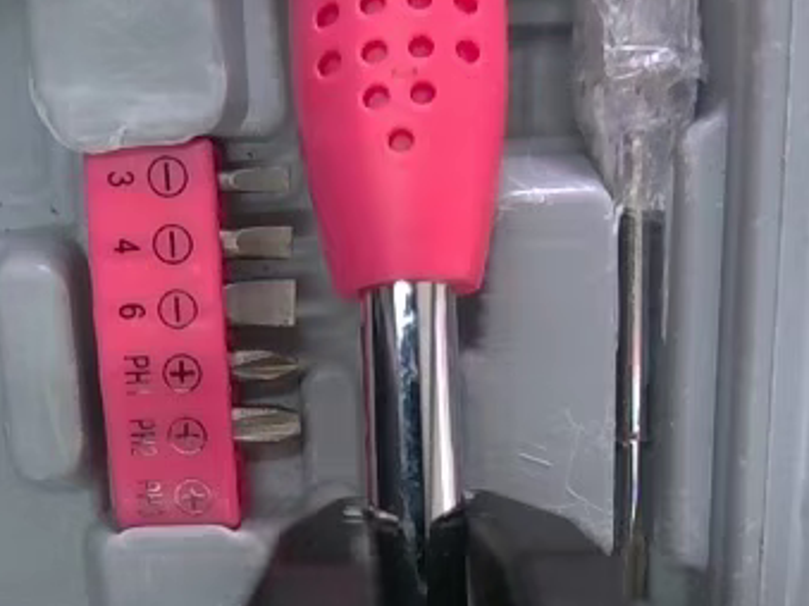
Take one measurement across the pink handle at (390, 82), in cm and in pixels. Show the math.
True span ≈ 2.2 cm
Edge pixels: (297, 82), (504, 82)
Span in pixels = 504 - 297 = 207 px
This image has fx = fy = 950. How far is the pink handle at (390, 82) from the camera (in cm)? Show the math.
Distance = focal length × true span / span in pixels = 950 × 2.2 / 207 = 10.1 cm
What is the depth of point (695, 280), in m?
0.110
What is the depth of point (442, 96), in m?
0.096
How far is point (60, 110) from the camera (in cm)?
10.7
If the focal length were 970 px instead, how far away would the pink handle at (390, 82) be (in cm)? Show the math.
Distance = focal length × true span / span in pixels = 970 × 2.2 / 207 = 10.3 cm
